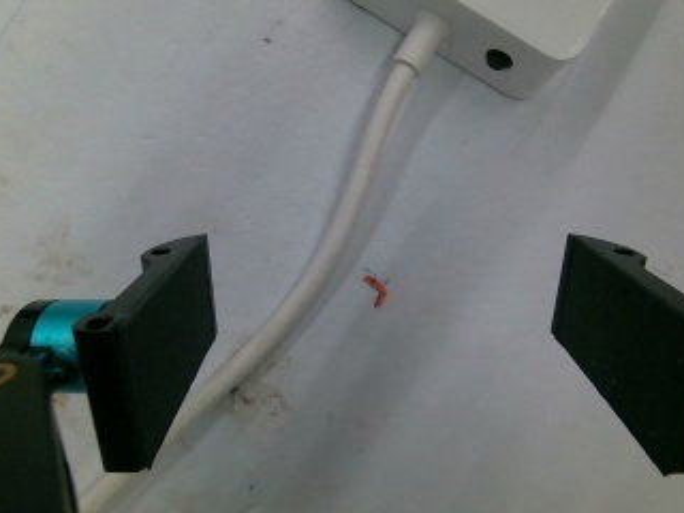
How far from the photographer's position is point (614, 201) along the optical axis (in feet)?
0.535

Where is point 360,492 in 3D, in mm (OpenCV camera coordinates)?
(6, 78, 153)

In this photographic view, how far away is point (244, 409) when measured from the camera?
0.153 metres

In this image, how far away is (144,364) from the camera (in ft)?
0.242

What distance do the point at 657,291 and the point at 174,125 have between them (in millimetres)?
144

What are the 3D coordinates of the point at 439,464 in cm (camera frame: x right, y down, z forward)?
(3.3, 7.0, 15.5)

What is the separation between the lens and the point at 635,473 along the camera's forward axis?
0.521 feet

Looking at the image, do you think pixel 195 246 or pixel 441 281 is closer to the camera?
pixel 195 246

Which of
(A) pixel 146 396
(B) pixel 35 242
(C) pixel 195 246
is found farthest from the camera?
(B) pixel 35 242

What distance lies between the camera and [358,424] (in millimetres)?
154

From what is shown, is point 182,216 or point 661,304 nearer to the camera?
point 661,304

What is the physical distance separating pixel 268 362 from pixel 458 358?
6.4 centimetres

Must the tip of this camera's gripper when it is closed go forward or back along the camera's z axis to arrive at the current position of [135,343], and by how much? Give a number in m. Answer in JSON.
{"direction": "back", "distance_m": 0.042}

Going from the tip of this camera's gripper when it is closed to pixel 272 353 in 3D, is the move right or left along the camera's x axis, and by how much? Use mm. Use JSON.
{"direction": "left", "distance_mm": 33}

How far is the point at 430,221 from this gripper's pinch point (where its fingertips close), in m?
0.054

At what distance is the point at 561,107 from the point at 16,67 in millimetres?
187

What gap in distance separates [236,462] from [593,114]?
0.172 metres

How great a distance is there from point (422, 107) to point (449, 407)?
10.3cm

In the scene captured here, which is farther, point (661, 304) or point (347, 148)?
point (347, 148)

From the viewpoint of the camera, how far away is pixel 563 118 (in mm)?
164

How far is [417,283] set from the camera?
15.8cm

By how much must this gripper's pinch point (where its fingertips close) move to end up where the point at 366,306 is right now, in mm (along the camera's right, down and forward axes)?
(-2, 9, 43)

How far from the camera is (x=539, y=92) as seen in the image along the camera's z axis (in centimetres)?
16.4

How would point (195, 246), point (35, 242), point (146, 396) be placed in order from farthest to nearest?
point (35, 242)
point (195, 246)
point (146, 396)

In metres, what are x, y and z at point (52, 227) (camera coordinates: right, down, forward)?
(-0.095, -0.009, 0.152)

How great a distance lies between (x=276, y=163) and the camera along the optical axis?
0.157m
